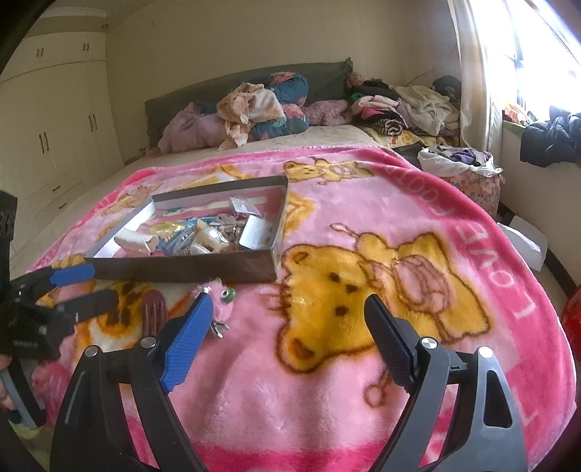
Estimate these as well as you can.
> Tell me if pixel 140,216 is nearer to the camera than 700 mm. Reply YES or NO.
YES.
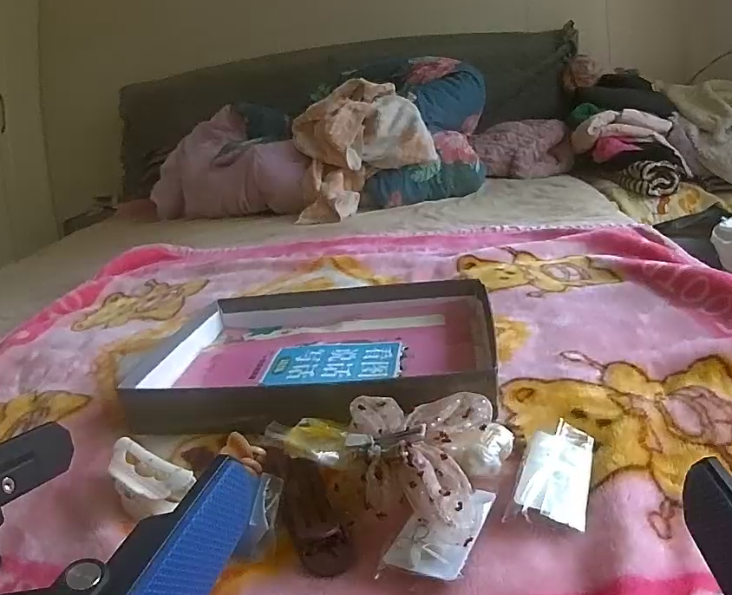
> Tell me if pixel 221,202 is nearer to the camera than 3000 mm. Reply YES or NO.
YES.
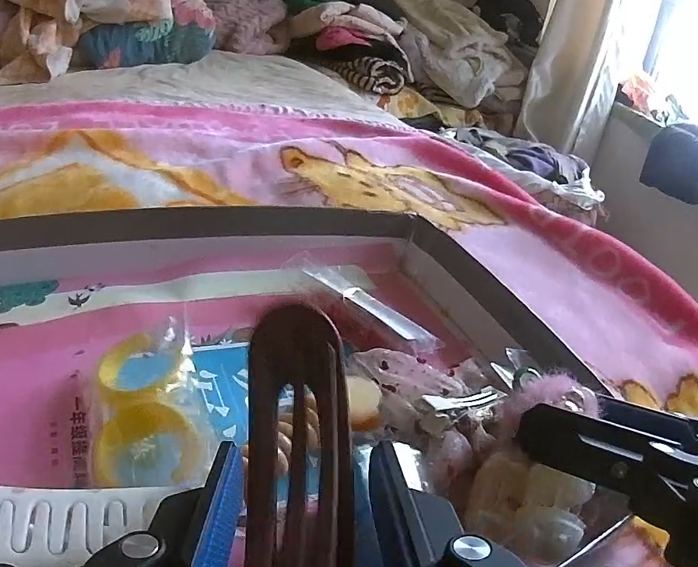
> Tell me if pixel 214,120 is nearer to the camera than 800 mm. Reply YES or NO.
YES.
